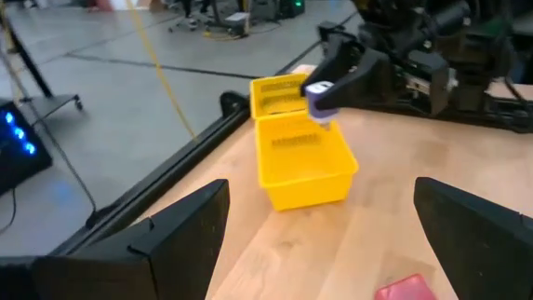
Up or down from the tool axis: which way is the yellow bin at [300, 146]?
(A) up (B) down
(B) down
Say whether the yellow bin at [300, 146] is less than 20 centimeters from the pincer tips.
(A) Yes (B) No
(B) No
